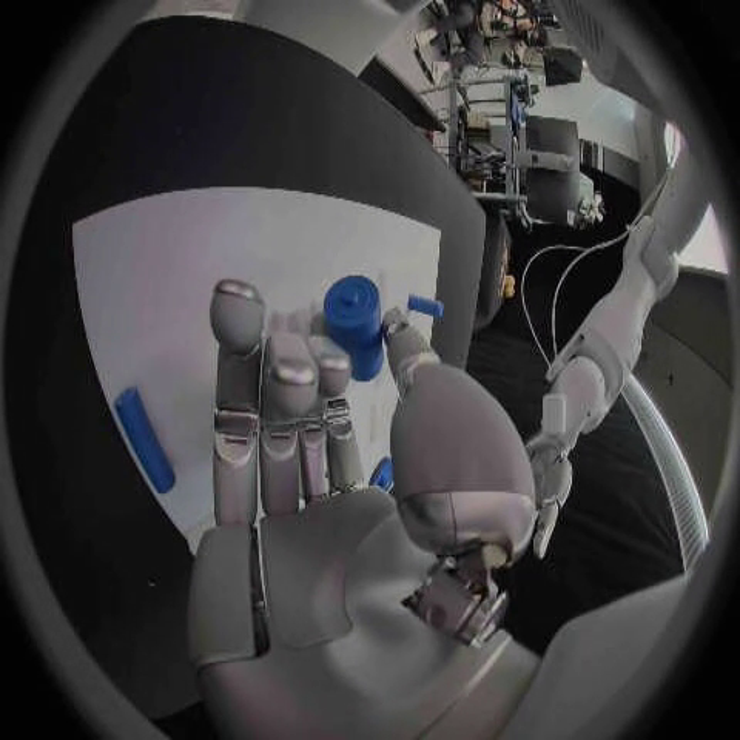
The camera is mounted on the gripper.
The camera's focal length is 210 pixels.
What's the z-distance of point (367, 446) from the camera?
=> 10.5 in.
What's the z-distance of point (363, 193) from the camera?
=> 6.4 in.
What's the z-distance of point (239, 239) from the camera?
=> 3.8 in.
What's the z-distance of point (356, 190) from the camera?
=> 6.1 in.
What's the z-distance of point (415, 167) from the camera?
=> 8.2 in.
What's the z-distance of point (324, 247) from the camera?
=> 5.7 in.
